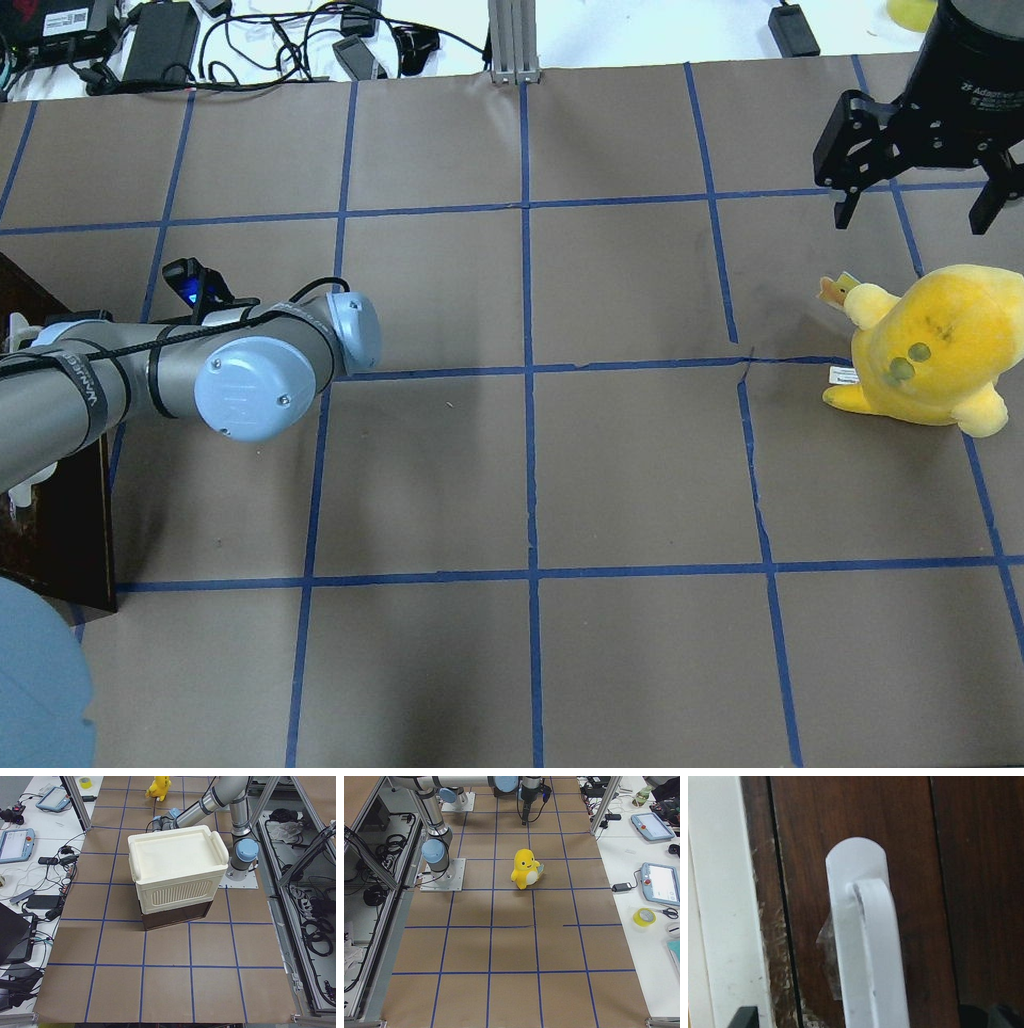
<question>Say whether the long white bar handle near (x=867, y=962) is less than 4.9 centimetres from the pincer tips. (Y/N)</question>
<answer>Y</answer>
